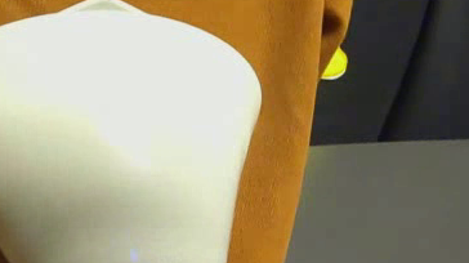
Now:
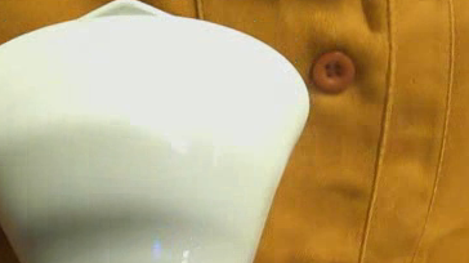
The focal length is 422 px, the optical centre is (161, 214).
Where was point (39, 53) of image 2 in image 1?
moved
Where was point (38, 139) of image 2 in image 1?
moved
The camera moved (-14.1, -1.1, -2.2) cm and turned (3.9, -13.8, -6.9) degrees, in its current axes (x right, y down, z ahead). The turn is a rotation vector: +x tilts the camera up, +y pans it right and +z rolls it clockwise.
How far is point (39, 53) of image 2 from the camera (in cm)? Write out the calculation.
Match in image 1: it moved, so can't triangulate
Depth ~ 9.9 cm
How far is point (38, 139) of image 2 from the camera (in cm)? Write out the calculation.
Match in image 1: it moved, so can't triangulate
Depth ~ 9.9 cm
